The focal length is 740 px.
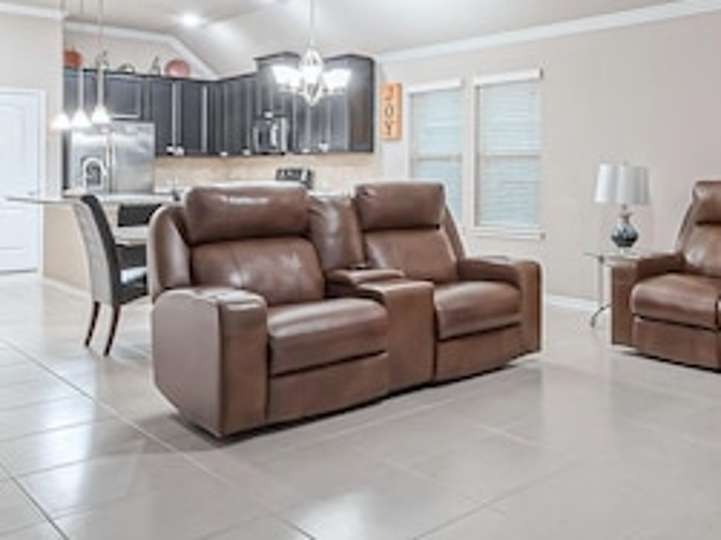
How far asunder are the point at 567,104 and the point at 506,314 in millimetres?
2739

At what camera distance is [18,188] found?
9643 millimetres

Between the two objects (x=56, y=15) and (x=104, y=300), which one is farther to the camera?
(x=56, y=15)

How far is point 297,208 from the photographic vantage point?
440cm

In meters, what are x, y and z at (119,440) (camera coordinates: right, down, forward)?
(-0.93, 0.68, 3.71)

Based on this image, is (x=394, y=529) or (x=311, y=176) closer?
(x=394, y=529)

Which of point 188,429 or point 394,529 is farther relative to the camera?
point 188,429

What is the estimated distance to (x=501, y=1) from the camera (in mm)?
6240

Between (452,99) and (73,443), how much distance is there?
5.07m

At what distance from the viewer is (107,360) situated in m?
5.21

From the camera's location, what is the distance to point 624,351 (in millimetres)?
4615

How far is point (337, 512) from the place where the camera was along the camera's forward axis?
276 centimetres

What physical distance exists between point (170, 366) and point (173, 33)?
808cm

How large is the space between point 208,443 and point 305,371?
46cm

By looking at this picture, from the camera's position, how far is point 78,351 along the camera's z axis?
550 centimetres

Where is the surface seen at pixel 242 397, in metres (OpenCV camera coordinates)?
(-0.42, 0.50, 3.46)

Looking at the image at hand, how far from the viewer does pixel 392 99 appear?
8350mm

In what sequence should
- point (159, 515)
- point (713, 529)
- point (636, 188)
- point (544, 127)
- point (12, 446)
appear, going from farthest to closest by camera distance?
point (544, 127) > point (636, 188) > point (12, 446) > point (159, 515) > point (713, 529)

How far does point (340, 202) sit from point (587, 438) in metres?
2.06

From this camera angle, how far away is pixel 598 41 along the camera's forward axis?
19.1 feet

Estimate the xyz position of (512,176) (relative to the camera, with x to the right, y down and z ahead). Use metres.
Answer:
(1.48, -0.90, 6.99)

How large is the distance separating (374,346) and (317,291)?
0.64 meters

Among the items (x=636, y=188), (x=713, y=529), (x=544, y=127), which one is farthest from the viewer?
(x=544, y=127)
